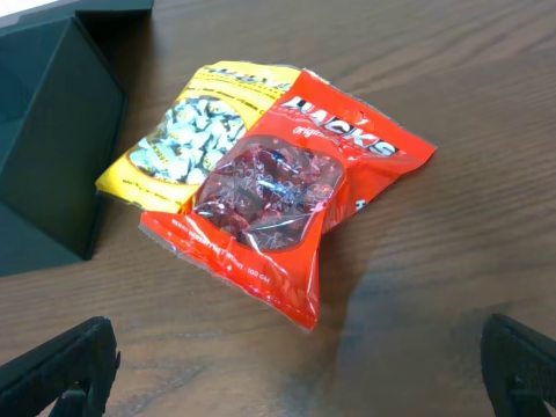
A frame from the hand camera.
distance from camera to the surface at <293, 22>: 36 centimeters
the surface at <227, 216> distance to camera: 20 centimeters
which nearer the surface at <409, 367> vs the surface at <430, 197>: The surface at <409, 367>
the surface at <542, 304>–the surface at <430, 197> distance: 8 centimeters
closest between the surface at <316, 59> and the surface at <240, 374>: The surface at <240, 374>
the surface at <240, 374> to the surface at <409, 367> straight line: 8 centimeters
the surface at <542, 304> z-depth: 18 centimeters
